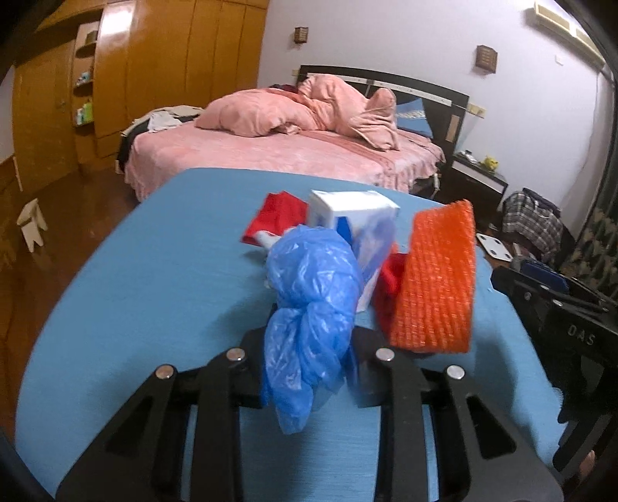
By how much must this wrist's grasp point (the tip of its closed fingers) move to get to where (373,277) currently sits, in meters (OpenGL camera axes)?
(0.051, 0.016, -0.055)

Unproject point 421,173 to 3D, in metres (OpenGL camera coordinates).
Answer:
(0.703, 0.504, -1.325)

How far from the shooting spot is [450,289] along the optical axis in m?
0.157

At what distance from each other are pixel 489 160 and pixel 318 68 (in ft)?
6.851

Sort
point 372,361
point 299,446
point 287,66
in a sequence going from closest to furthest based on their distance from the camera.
point 372,361
point 299,446
point 287,66

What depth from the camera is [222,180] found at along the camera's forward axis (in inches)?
15.99

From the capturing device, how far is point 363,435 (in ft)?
0.411

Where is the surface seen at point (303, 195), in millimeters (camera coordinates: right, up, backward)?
(-11, 98, -389)

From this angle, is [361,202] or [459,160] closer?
[361,202]

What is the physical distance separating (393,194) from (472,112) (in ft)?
6.454

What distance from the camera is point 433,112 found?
1.648 metres

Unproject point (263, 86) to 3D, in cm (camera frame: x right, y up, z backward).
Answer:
(-68.7, 245.0, -280.1)

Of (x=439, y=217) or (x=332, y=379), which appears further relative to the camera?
(x=439, y=217)

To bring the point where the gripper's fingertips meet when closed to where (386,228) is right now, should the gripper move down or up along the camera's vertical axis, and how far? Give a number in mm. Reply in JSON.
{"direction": "up", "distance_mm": 53}

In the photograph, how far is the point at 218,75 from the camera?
2.324m

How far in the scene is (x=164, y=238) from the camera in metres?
0.258

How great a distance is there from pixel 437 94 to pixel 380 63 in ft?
2.243

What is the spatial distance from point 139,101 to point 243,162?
2.553 meters

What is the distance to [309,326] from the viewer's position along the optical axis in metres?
0.086

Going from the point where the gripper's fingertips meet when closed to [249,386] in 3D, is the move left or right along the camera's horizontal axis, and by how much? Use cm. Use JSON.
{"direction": "left", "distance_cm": 1.9}

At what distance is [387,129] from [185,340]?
3.850 feet

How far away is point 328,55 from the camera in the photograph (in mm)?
2027

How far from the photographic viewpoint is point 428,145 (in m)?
1.550

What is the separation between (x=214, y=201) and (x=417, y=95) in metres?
2.218

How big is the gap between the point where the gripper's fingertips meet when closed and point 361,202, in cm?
7.9

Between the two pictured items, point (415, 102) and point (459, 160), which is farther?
point (415, 102)

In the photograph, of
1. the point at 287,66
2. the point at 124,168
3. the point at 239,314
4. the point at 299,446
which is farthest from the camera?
the point at 287,66
